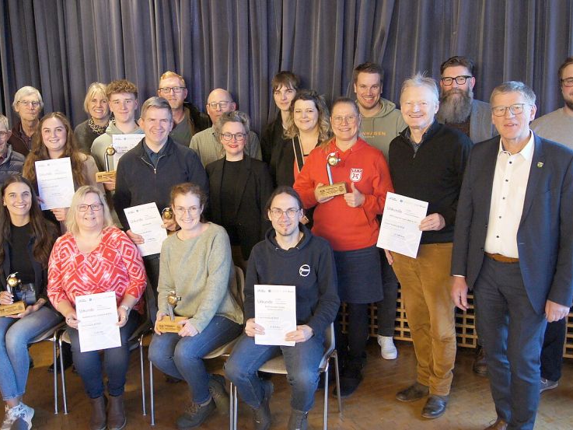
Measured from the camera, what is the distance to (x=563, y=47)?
3618 millimetres

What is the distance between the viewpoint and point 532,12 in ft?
12.0

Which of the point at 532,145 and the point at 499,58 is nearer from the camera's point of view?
the point at 532,145

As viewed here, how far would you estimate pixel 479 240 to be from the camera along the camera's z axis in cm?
271

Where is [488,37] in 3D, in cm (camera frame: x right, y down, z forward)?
(128, -113, 377)

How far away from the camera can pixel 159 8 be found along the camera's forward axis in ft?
15.1

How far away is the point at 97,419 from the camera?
10.6 feet

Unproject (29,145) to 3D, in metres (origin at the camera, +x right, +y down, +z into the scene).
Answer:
(-1.93, -0.52, 4.33)

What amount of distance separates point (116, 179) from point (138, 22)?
1717 mm

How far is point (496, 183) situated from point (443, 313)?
83 centimetres

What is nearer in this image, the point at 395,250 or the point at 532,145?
the point at 532,145

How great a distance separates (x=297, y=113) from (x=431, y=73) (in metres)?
1.08

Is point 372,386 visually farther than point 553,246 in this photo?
Yes

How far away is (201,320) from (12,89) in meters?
3.34

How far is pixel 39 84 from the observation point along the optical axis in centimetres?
513

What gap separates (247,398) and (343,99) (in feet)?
5.43

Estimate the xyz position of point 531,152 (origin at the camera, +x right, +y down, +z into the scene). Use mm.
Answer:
(1051, -271, 2554)

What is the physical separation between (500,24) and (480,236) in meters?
1.74

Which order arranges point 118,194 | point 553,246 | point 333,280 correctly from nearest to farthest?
point 553,246
point 333,280
point 118,194

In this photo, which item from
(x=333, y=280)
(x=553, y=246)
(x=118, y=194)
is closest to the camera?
(x=553, y=246)

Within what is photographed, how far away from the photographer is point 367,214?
321 centimetres

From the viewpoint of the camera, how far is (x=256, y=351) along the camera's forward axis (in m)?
2.98

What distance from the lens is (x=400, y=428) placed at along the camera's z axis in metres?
3.16
